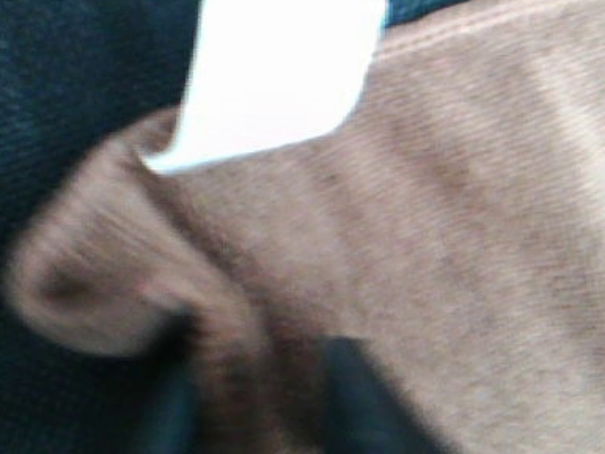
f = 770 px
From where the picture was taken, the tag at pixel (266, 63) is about 11cm away.
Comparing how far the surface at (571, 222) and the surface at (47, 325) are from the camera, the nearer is the surface at (47, 325).
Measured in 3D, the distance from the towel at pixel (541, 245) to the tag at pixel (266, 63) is 6cm.
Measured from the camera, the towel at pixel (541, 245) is 13cm away.
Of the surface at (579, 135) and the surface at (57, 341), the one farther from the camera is the surface at (579, 135).
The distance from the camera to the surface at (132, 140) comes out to 11cm.
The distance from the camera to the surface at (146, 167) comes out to 11cm.
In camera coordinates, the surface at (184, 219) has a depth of 11cm.
